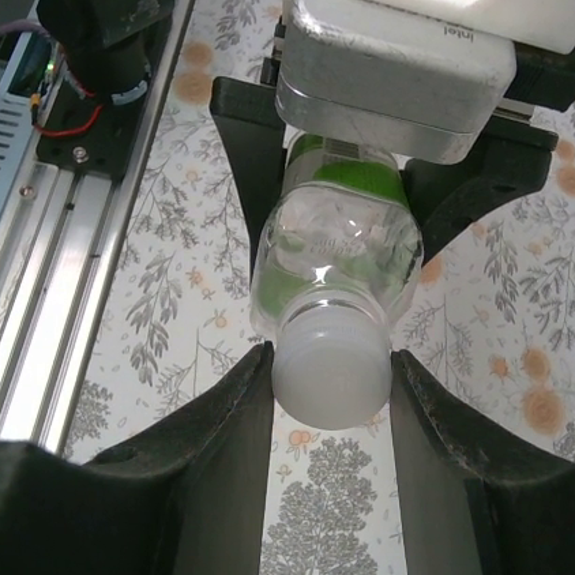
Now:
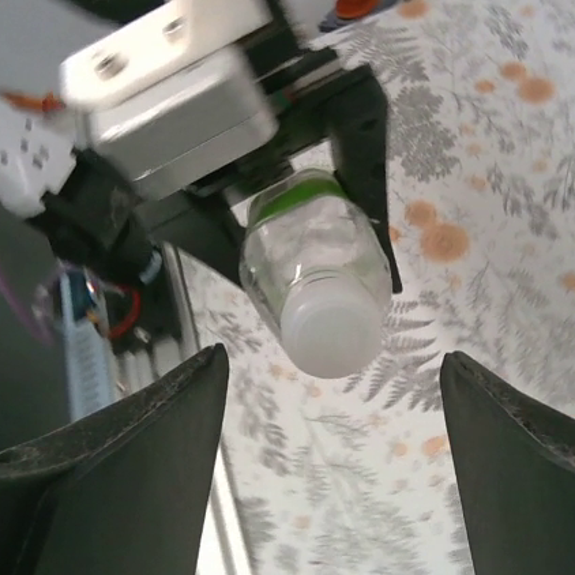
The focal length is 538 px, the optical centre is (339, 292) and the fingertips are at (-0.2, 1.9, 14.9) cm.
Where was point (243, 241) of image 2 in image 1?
[285, 181]
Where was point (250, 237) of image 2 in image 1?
[298, 188]
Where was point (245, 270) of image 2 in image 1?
[276, 219]
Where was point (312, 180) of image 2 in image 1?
[387, 170]
